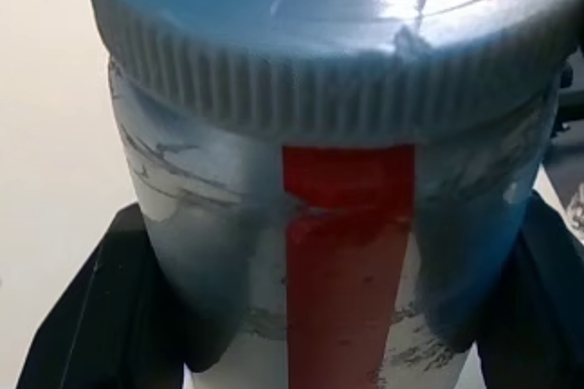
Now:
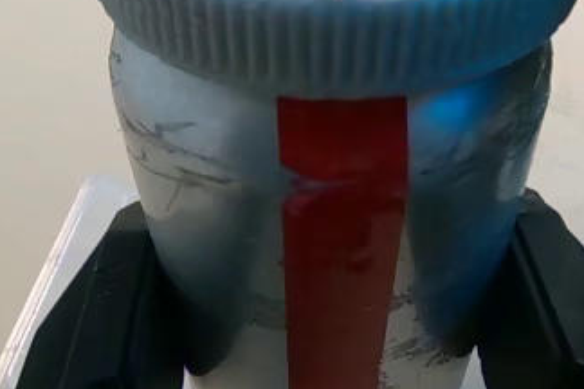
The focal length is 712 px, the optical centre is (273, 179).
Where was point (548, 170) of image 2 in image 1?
hidden
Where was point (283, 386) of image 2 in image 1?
on the gripper
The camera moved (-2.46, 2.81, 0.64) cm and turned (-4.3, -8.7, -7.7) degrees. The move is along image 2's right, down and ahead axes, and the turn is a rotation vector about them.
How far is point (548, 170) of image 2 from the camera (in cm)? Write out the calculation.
In image 1: hidden, so can't triangulate
Depth: about 31.2 cm
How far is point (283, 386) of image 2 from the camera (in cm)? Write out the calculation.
In image 1: it moves with the camera, so can't triangulate
Depth: about 9.5 cm
